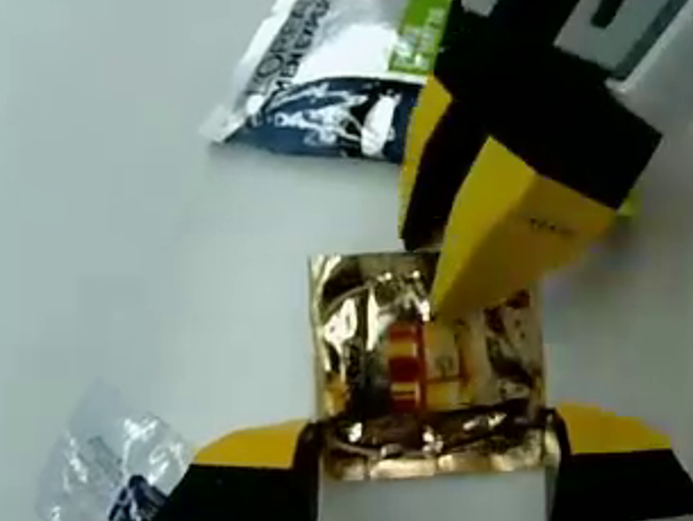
Prompt: closer one? point (x=335, y=335) / point (x=21, y=135)
Response: Point (x=335, y=335).

Prompt: I need to know which of the white table at pixel (x=12, y=176) and point (x=562, y=346) is farther from the camera.
Response: The white table at pixel (x=12, y=176).

Prompt: Estimate the camera's range to point (x=101, y=208). (in inches)
Response: 6.9 inches.

Prompt: Point (x=257, y=23) or point (x=426, y=299): which one is nearer the camera?
Response: Point (x=426, y=299).

Prompt: Give me the depth of point (x=335, y=128). (in inches)
Response: 6.6 inches.

Prompt: How far are the white table at pixel (x=12, y=176) and point (x=21, y=135) from each other? (in inches)
Response: 1.0 inches.

Prompt: Could you tell me how far apart point (x=335, y=128) and point (x=101, y=208) really are? (in inches)
Response: 3.9 inches.

